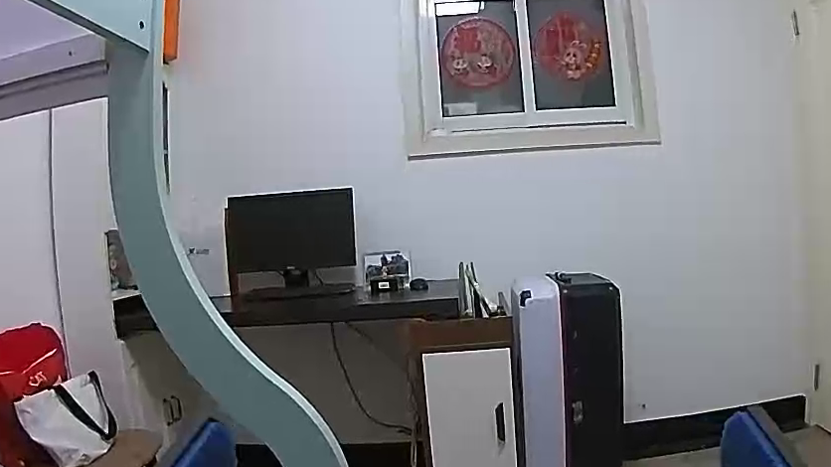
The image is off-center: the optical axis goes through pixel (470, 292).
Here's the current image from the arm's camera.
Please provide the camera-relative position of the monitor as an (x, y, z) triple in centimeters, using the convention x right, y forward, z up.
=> -78.9, 227.9, 5.1
